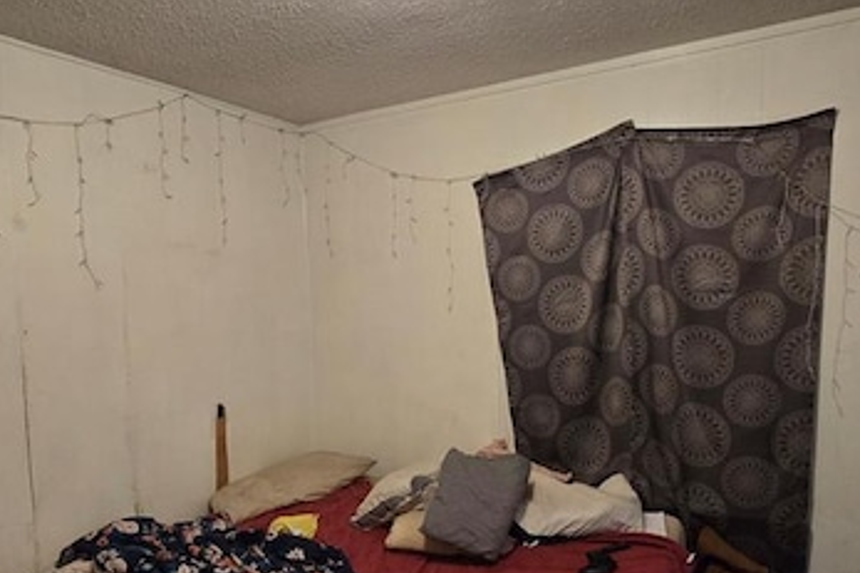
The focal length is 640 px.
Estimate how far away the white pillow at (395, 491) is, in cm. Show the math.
Endpoints: (351, 520), (438, 470)
Physical size ≈ 41.3 cm
Size in the image = √((438 - 351)² + (520 - 470)²) = 100 px
Depth = focal length · physical size / size in the image = 640 · 41.3 / 100 = 264.3 cm
